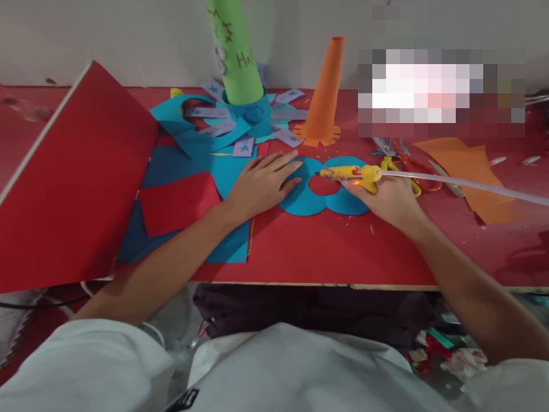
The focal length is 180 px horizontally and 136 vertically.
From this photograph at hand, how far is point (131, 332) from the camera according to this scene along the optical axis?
0.23 m

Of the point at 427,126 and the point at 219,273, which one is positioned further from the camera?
the point at 427,126

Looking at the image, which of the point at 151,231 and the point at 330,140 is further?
the point at 330,140

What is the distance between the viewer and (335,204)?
12.51 inches

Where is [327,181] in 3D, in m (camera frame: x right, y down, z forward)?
(0.101, -0.060, 0.335)

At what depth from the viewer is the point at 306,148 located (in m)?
0.37

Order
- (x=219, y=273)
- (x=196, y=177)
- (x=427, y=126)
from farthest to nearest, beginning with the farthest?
(x=427, y=126)
(x=196, y=177)
(x=219, y=273)

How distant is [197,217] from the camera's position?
0.33 m

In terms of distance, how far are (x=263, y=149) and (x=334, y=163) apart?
150 millimetres

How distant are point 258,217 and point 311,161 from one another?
17.8 cm

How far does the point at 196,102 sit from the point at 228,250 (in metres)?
0.46

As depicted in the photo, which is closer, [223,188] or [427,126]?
[223,188]

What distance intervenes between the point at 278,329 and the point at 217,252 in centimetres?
21.0

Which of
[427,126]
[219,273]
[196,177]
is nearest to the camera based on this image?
[219,273]

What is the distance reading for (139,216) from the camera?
1.148ft

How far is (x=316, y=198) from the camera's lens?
0.33 meters

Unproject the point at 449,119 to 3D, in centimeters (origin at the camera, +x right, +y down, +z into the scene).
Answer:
(52.5, -34.1, 50.1)

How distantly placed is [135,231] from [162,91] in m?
0.45

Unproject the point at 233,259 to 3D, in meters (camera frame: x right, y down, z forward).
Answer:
(-0.064, 0.115, 0.299)

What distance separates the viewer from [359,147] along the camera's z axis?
1.200 feet

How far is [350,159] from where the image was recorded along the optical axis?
0.35 metres

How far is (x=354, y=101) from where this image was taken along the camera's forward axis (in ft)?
1.32

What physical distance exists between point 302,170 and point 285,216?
0.12 meters
